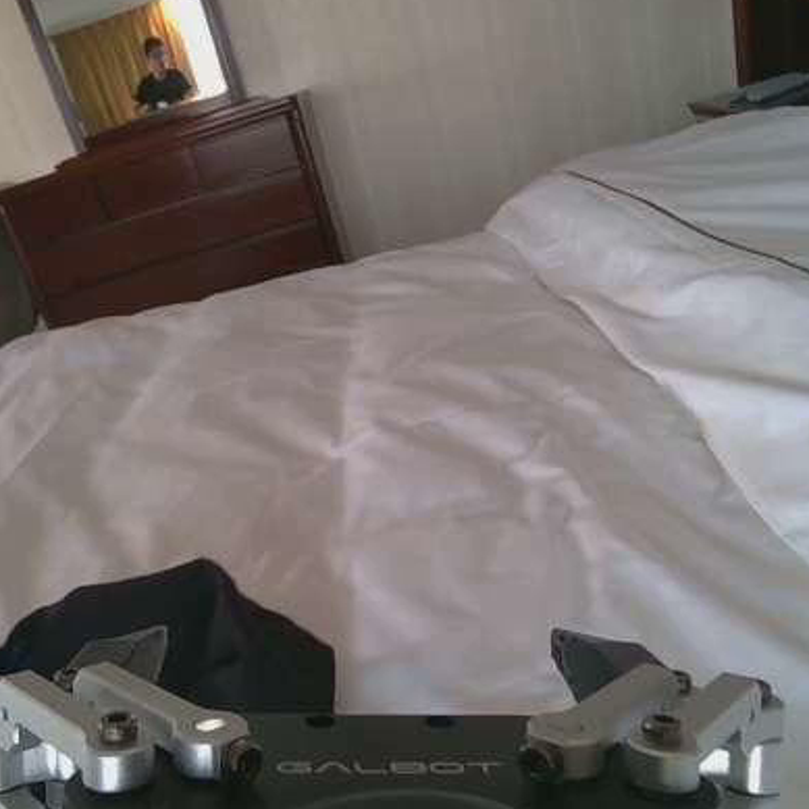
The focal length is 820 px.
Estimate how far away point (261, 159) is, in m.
2.752
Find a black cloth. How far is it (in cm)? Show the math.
Position in the image: (167, 88)
Endpoints: (135, 94), (188, 83)
Apparent size = √((188 − 135)² + (94 − 83)²) = 54 px
True size ≈ 20.8 cm
Distance = focal length × true size / apparent size = 820 × 20.8 / 54 = 315.9 cm
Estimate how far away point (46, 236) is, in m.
2.898
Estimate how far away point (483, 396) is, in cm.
72.4
